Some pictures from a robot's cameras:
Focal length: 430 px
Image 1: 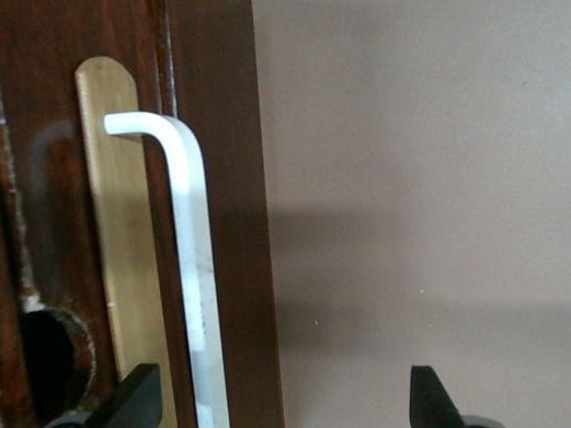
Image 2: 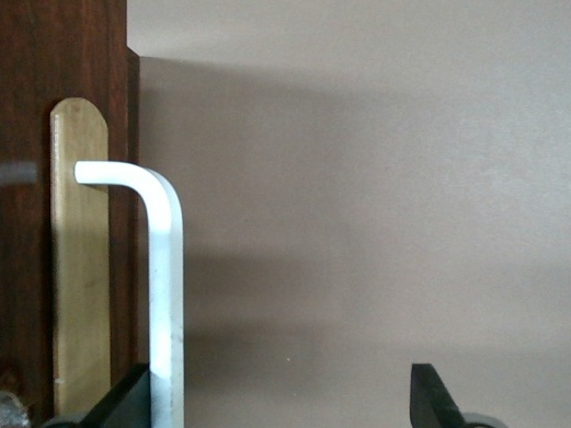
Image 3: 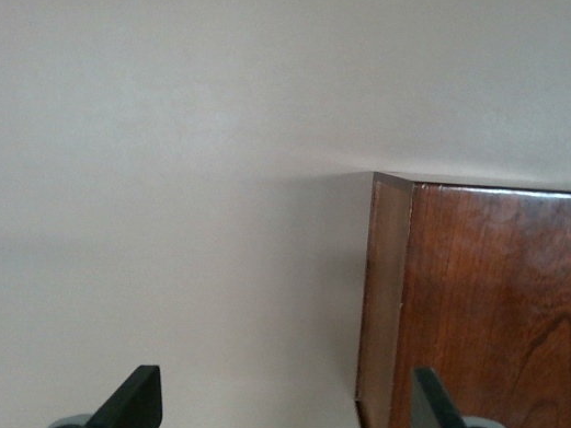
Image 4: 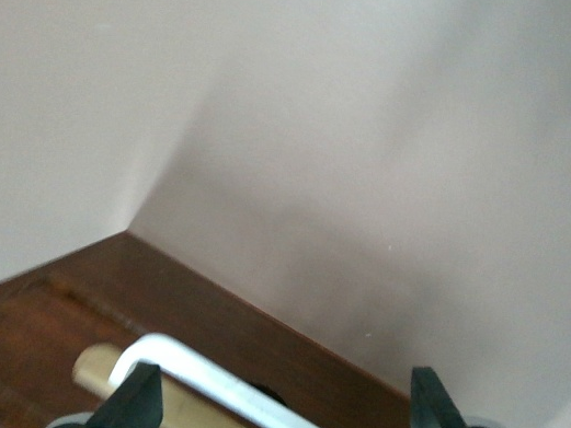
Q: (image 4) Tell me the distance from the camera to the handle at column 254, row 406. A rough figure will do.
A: 212 mm or so.
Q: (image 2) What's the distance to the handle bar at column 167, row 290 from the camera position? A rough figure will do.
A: The handle bar at column 167, row 290 sits about 139 mm away.
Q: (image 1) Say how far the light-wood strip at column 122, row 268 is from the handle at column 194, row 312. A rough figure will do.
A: Best guess: 31 mm.
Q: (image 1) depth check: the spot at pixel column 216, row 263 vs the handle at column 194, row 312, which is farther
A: The spot at pixel column 216, row 263, by depth.
